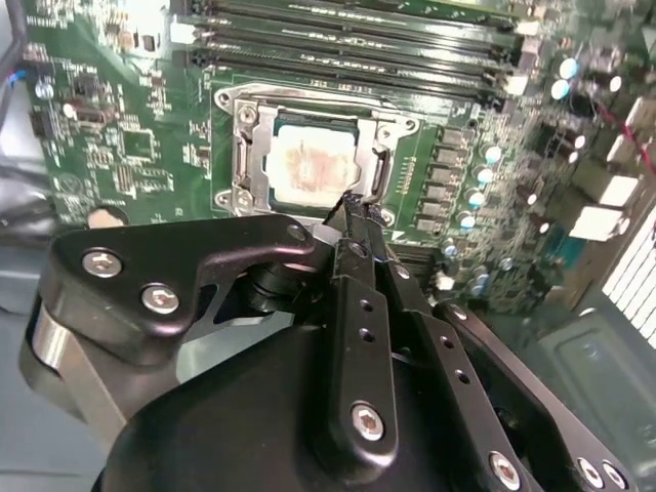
<question>Can you tell how far point column 536, row 337 is from the camera?</question>
<answer>230 mm.</answer>
<question>How far from the camera would you say the green board at column 124, row 144 is?</question>
<answer>212 mm.</answer>
<question>How far away from the viewer does point column 83, row 185 sit?</question>
<answer>224 mm.</answer>
<question>Quick check: how far is point column 536, row 337 from the green board at column 124, row 144?</question>
<answer>250 mm.</answer>
